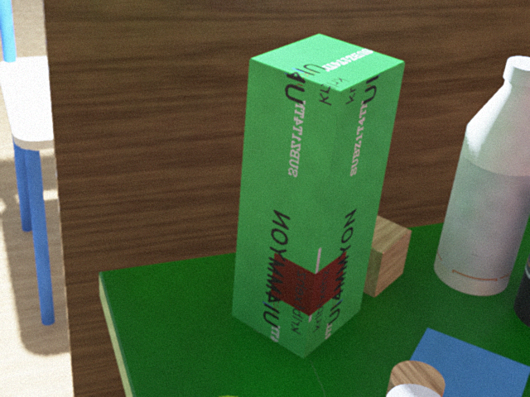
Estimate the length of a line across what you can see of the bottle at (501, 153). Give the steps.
Actual span ≈ 20.6 cm
Opposite edges: (468, 293), (525, 57)
Span in pixels = sqrt((525 - 468)^2 + (293 - 57)^2) = 243 px
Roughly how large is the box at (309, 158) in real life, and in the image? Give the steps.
Actual span ≈ 23.2 cm
Opposite edges: (276, 341), (331, 38)
Span in pixels = sqrt((331 - 276)^2 + (341 - 38)^2) = 308 px
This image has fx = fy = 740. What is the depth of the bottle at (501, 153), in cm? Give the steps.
Distance from the camera = focal length * actual span / span in pixels = 740 * 20.6 / 243 = 62.7 cm
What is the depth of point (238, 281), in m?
0.578
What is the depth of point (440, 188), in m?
1.059
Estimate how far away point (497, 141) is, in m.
0.579
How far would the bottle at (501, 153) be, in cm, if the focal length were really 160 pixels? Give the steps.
Distance from the camera = focal length * actual span / span in pixels = 160 * 20.6 / 243 = 13.6 cm
